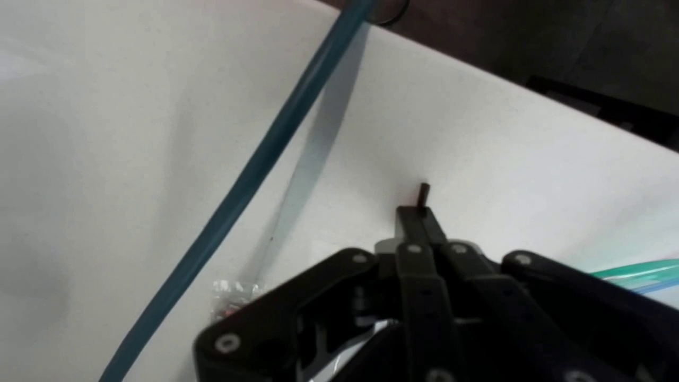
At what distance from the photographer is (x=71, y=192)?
171 millimetres

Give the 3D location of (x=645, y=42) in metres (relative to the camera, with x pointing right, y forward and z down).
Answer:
(0.698, 0.895, -0.345)

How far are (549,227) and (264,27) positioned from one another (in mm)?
151

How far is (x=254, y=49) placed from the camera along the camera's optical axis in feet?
0.48

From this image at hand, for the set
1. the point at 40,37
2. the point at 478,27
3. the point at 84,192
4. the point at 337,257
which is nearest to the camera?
the point at 337,257

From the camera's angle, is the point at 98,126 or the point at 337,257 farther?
the point at 98,126

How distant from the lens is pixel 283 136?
136 millimetres

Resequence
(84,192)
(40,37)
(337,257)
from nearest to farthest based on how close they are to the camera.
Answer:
(337,257) < (40,37) < (84,192)

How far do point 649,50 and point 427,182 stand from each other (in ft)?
3.43

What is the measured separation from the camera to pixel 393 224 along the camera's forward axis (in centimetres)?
17.9

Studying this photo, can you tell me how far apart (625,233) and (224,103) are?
189mm

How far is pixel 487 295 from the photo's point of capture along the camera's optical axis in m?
0.10

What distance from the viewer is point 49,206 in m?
0.17

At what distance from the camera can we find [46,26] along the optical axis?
0.469ft

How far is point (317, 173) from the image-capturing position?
0.17 meters

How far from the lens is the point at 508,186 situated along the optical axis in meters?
0.17

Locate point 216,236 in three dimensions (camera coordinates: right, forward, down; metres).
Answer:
(-0.046, 0.143, 0.016)

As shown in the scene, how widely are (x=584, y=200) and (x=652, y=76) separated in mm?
1017

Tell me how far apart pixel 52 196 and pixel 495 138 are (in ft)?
0.63

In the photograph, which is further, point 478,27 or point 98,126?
point 478,27

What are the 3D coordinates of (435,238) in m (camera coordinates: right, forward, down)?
(0.033, 0.138, 0.016)

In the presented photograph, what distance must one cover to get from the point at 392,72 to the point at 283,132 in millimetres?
50
